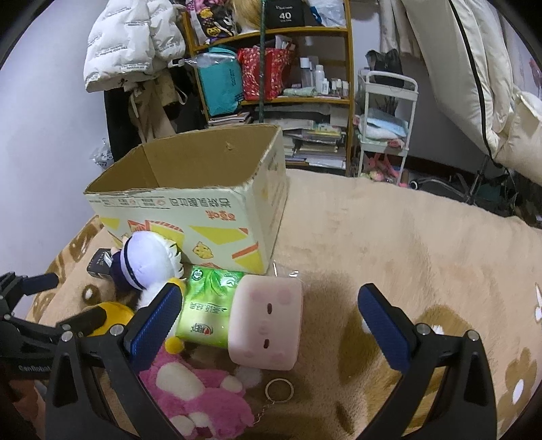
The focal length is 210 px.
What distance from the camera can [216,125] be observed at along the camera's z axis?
0.90 metres

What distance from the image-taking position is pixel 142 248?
18.4cm

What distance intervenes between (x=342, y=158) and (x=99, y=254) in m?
0.98

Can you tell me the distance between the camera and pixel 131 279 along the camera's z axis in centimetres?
17.8

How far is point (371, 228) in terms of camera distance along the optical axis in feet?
0.82

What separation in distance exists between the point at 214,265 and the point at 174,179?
7.55 inches

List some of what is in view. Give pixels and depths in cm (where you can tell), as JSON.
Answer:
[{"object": "pink-and-cream plush bear", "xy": [200, 389], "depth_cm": 11.7}, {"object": "metal key ring", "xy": [279, 390]}, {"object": "beige patterned fleece blanket", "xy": [390, 243], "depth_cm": 23.0}, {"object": "green plastic tissue pack", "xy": [208, 310], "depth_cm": 16.5}, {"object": "pink square plush pig cushion", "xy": [266, 327], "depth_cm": 13.4}]

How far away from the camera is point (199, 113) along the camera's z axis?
96.8 centimetres

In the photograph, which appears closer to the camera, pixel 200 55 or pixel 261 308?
pixel 261 308

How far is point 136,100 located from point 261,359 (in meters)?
1.08

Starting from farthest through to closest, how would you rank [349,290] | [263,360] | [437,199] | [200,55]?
[200,55], [437,199], [349,290], [263,360]

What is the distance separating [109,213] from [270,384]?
0.26m

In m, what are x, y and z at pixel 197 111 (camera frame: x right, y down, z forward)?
(-0.390, -0.609, 0.963)

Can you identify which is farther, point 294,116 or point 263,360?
point 294,116

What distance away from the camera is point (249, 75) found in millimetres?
718

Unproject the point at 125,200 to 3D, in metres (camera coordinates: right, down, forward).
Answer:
(-0.149, -0.025, 0.177)

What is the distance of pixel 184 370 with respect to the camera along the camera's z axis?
0.431 feet

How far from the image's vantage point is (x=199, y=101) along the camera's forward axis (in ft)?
3.08
